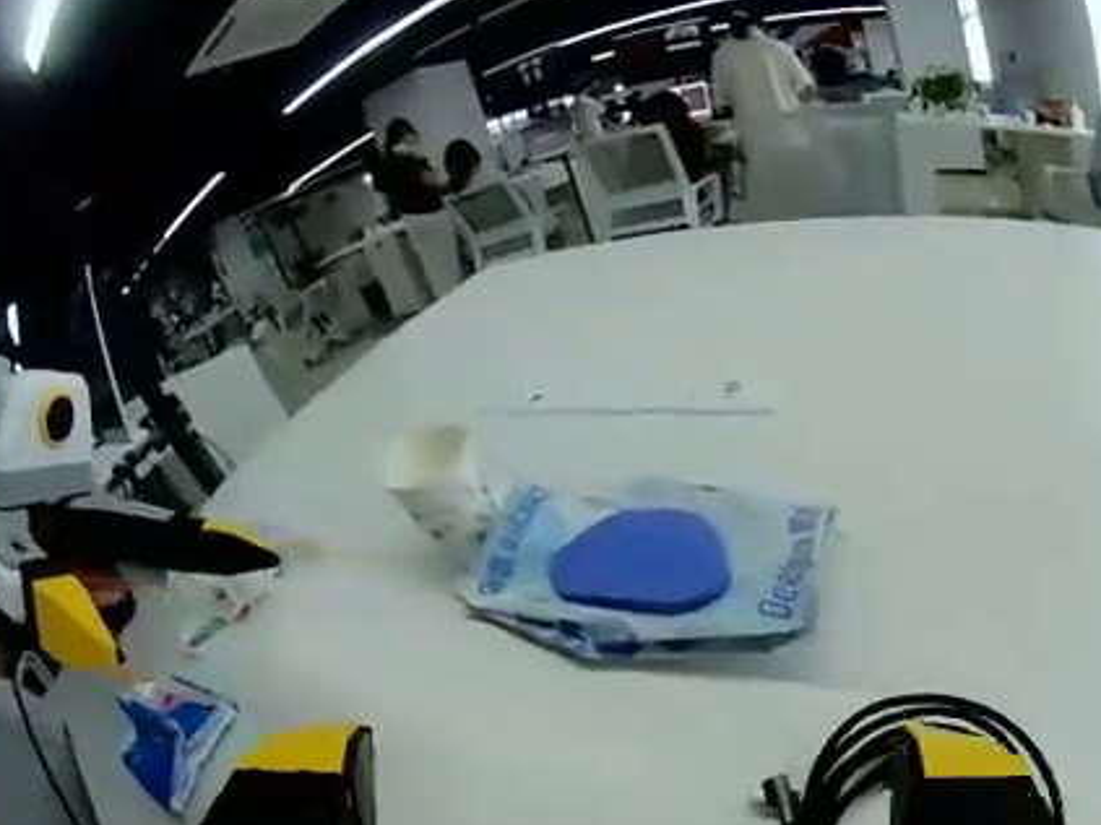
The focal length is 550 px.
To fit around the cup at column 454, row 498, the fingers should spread 5.8 centimetres.
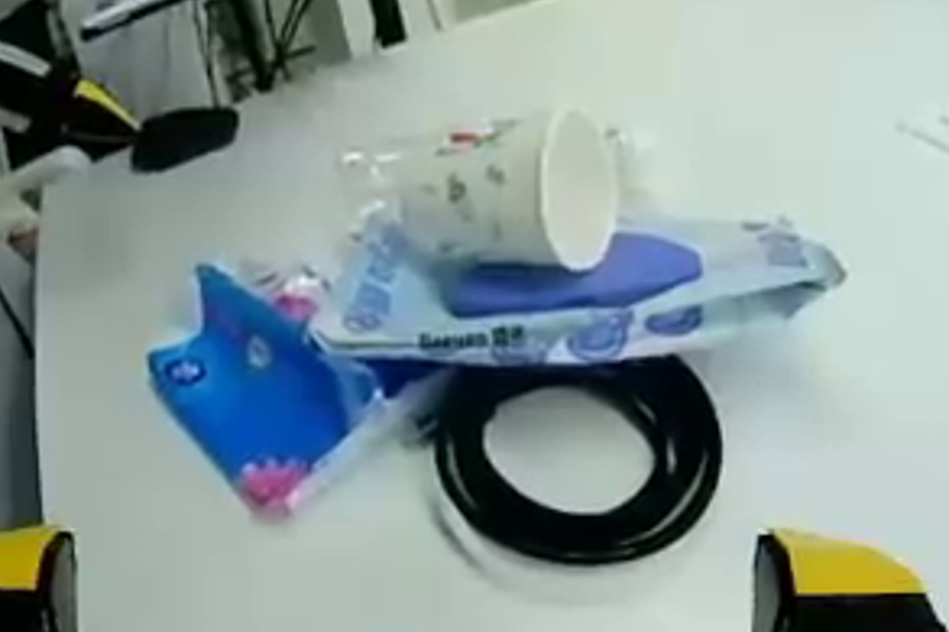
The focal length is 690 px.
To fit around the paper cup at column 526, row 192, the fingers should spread 5.8 centimetres.
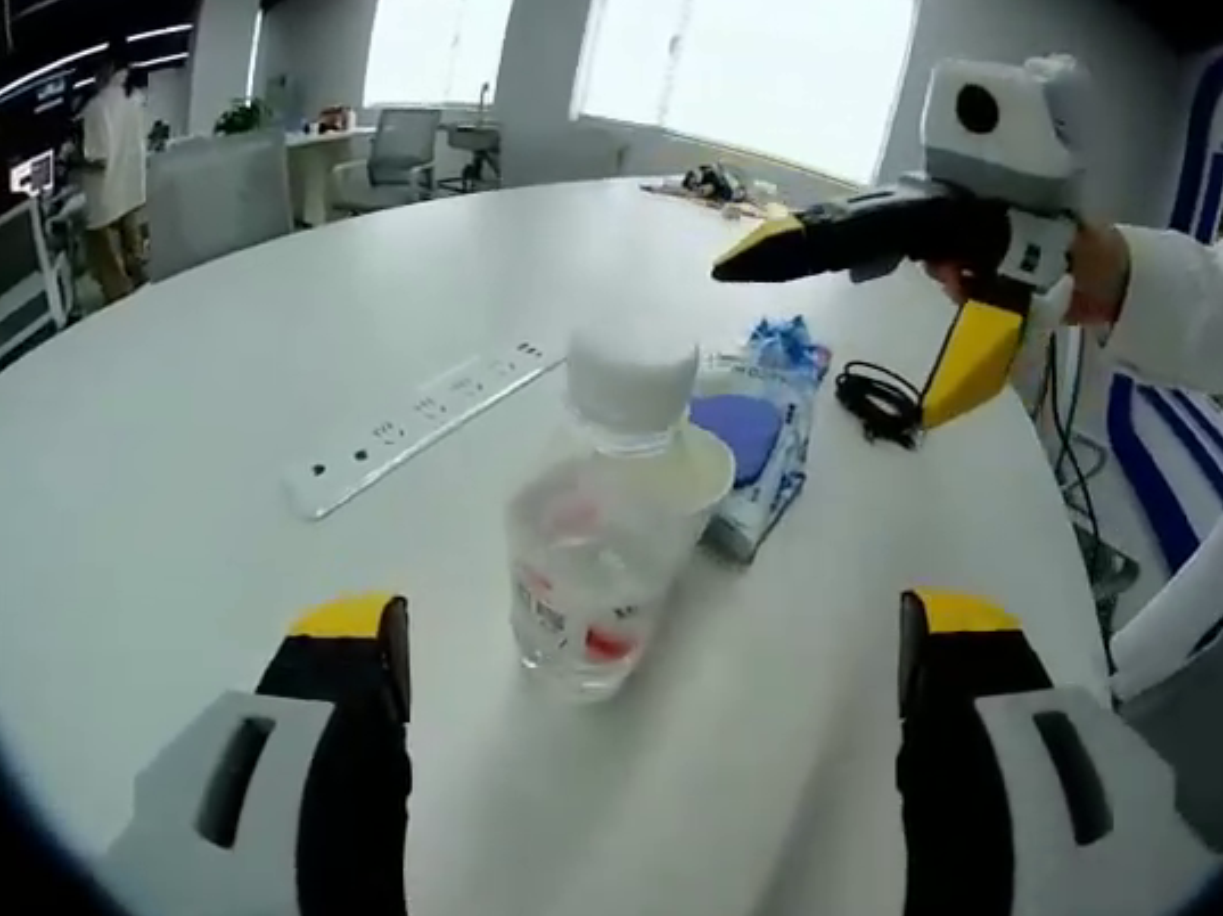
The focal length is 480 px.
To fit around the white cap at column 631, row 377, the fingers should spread 3.0 centimetres.
